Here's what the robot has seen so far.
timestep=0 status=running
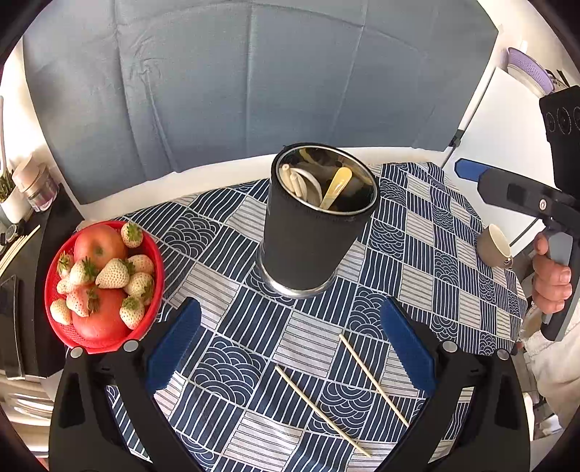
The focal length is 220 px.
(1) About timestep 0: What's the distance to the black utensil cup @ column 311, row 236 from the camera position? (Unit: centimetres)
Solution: The depth is 19.3 cm.
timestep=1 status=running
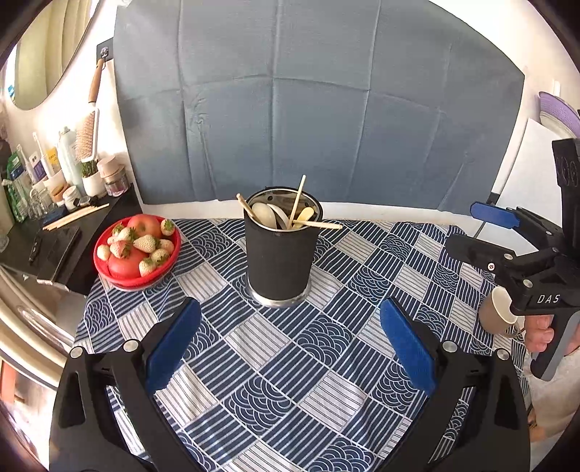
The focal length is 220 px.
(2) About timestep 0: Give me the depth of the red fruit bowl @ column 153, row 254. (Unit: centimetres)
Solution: Maybe 23.2 cm.
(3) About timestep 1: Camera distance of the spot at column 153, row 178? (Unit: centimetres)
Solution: About 49.7 cm from the camera.
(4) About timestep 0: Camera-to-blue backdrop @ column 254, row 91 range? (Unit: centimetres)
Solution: Around 31.5 cm.
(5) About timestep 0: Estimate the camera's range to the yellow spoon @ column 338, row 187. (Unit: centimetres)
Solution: The depth is 23.9 cm.
